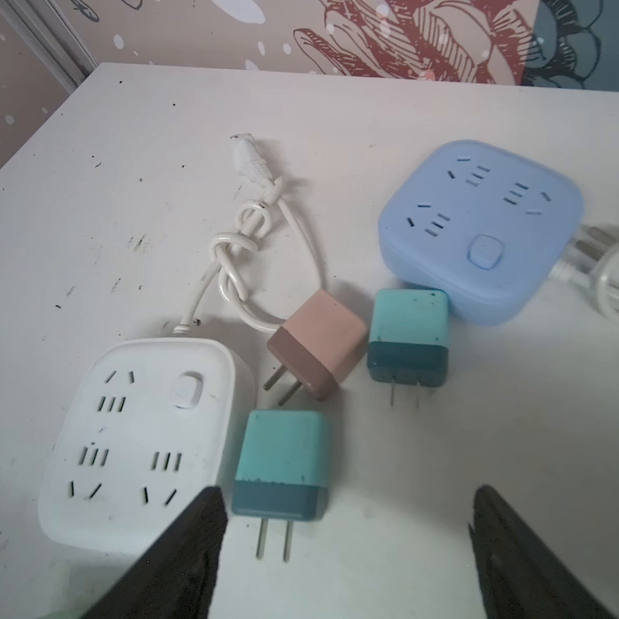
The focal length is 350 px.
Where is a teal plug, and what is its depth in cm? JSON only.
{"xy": [280, 466], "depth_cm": 16.5}
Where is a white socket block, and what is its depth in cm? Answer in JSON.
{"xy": [142, 444], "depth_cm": 17.6}
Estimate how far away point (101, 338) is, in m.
0.249
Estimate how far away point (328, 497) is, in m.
0.180
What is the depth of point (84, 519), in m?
0.165
